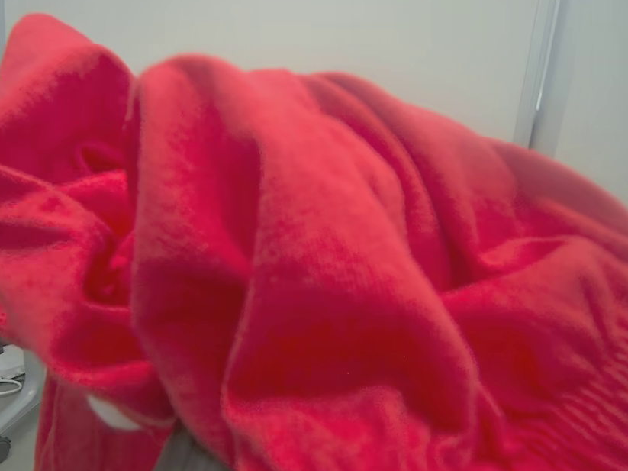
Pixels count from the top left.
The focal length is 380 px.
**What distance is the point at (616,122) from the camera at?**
about 70.6cm

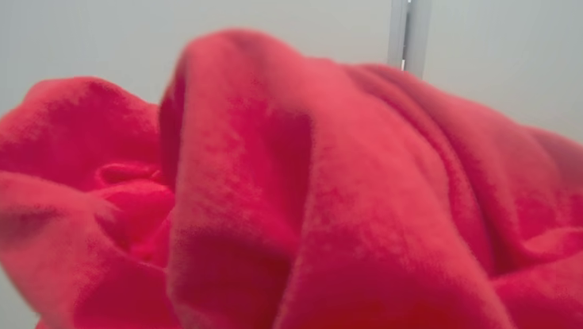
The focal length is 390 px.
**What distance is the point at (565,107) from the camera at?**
about 83.8cm

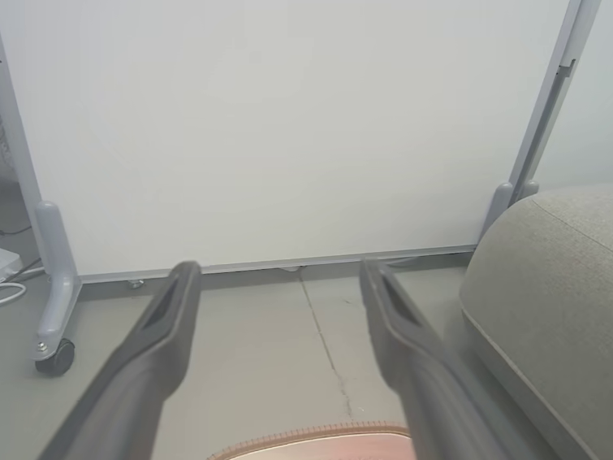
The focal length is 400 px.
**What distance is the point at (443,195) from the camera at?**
about 87.9cm

